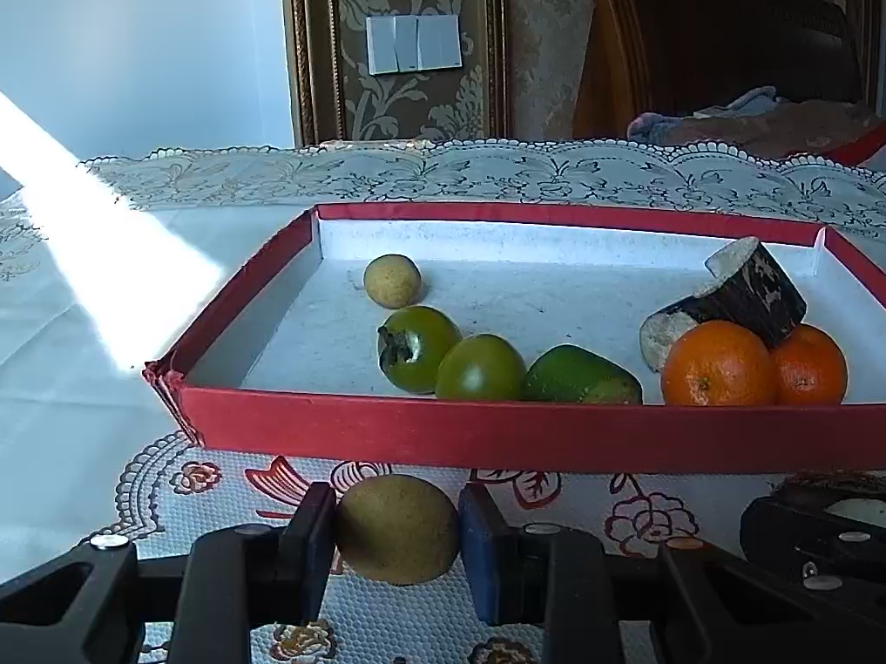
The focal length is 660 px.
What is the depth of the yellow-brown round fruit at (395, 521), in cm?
15.0
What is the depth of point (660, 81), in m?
1.179
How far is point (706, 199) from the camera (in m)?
0.480
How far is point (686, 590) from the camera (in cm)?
7.8
